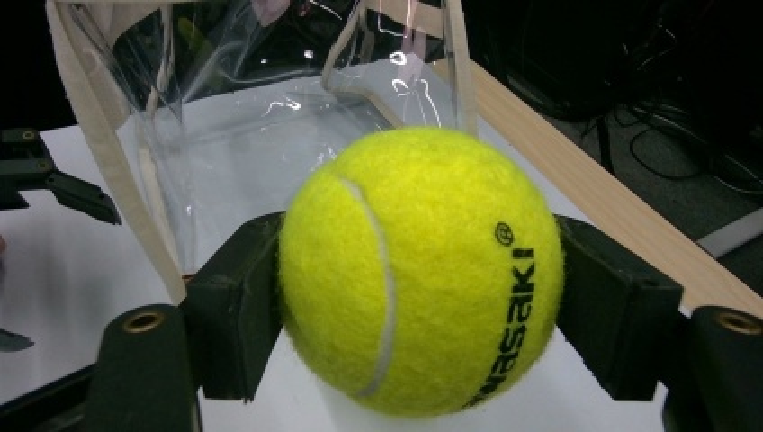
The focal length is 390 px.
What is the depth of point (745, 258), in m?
1.185
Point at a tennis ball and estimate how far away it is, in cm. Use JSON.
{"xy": [420, 247], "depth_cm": 6.8}
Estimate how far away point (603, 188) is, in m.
0.424
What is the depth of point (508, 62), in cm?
161.1
